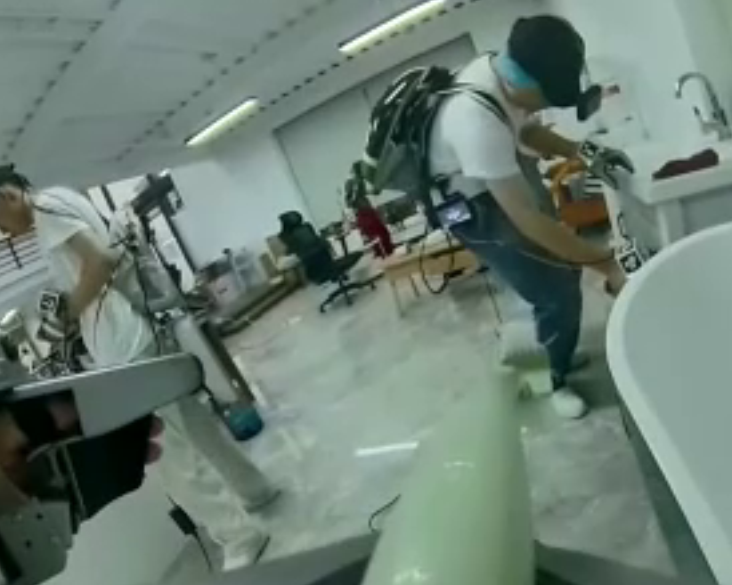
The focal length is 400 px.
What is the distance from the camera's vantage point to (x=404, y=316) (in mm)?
3265

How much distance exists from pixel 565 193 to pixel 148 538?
352.9cm

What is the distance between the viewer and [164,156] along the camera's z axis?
5300mm

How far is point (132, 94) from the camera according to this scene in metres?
3.734

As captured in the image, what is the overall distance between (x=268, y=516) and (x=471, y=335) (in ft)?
4.960

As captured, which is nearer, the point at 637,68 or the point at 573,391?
the point at 573,391

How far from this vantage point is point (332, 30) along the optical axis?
13.201 ft

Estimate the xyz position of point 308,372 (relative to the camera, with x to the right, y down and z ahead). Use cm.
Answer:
(-44.3, 60.0, 302.8)

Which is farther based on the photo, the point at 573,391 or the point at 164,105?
the point at 164,105

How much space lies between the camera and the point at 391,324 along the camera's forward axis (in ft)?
10.497

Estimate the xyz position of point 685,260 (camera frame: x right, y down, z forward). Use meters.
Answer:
(0.667, -0.082, 0.683)

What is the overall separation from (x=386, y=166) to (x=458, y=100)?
0.324 m

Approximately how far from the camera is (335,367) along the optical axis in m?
2.901

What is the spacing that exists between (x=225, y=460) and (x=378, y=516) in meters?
0.704

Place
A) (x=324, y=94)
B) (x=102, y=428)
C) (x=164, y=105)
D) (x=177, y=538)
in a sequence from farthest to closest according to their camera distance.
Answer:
(x=324, y=94) > (x=164, y=105) > (x=177, y=538) > (x=102, y=428)

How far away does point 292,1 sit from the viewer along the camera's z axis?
3.422 meters

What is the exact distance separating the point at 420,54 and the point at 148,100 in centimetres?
324.0

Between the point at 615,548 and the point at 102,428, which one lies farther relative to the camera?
the point at 615,548

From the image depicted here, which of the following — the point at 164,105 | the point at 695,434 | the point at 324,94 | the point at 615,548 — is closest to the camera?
the point at 695,434

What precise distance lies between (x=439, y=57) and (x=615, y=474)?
520.4 cm

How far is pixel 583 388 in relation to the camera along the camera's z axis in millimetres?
1428

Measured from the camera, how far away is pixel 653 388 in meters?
0.554

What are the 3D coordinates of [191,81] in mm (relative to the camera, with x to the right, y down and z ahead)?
(-1972, -2306, 4165)
